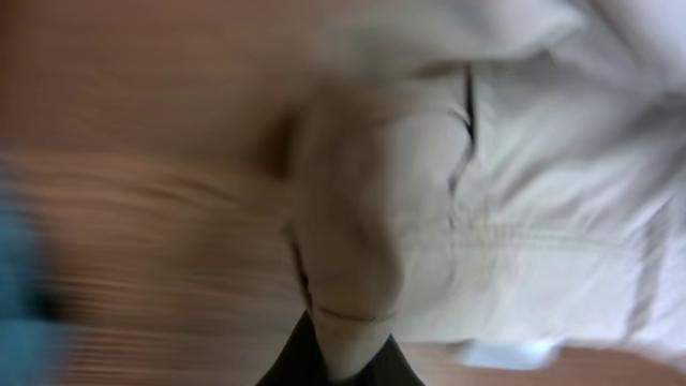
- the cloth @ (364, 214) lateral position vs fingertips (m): 0.009 right
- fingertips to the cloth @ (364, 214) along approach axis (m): 0.059
